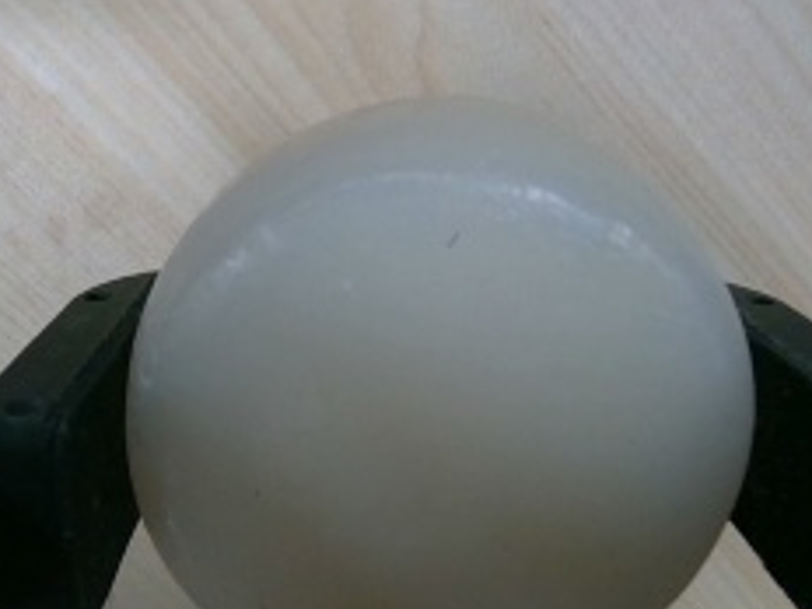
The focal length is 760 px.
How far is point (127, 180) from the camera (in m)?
0.15
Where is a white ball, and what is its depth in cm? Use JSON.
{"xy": [442, 407], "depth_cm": 7.2}
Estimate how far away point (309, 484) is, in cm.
7.6
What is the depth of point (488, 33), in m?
0.15
